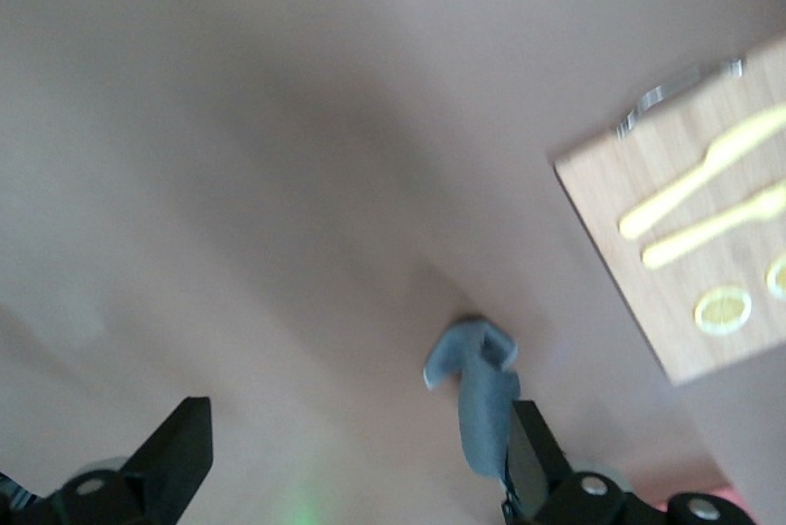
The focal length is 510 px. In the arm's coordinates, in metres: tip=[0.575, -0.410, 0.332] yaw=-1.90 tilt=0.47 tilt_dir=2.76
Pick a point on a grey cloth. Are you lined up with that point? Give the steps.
Grey cloth: pixel (475, 349)
Going straight down, the gripper lands at: (389, 88)
Offset right in the image ≈ 0.091 m
Offset up in the image ≈ -0.288 m
Image right, in the arm's axes = (cos(yaw), sin(yaw)) = (cos(-1.90), sin(-1.90)) = (-0.323, -0.946)
Image up, in the arm's axes = (-sin(yaw), cos(yaw)) = (0.946, -0.323)
Move = offset right × image right + offset up × image up = 0.091 × (-0.323, -0.946) + (-0.288) × (0.946, -0.323) = (-0.302, 0.007) m
Target = tip + move = (0.575, -0.410) + (-0.302, 0.007) = (0.273, -0.403) m
Distance to move = √((-0.302)² + 0.007²) = 0.302 m
Lined up (within 0.02 m)? 0.302 ≥ 0.02, so no
